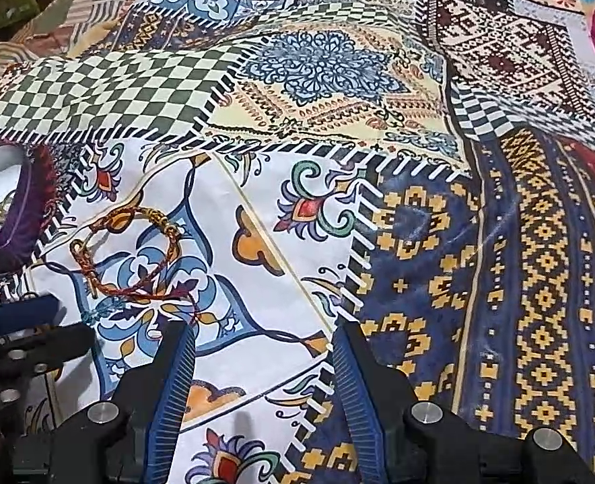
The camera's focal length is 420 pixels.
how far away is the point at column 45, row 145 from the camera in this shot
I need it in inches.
11.3 in.
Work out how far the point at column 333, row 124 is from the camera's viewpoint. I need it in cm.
26.0 cm.
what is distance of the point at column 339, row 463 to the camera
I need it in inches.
5.5 in.
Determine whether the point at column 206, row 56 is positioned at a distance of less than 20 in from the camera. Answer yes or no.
Yes.
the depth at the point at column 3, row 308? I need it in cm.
17.1 cm.
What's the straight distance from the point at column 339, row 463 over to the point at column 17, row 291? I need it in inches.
8.2 in.
